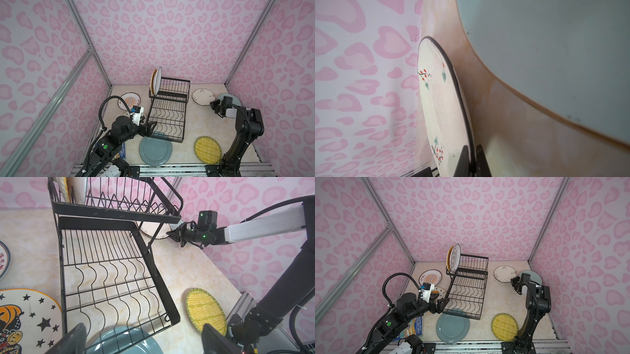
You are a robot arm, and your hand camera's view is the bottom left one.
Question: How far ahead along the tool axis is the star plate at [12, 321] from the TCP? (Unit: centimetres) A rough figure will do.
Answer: approximately 12 cm

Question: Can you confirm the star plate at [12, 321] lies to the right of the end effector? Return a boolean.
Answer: false

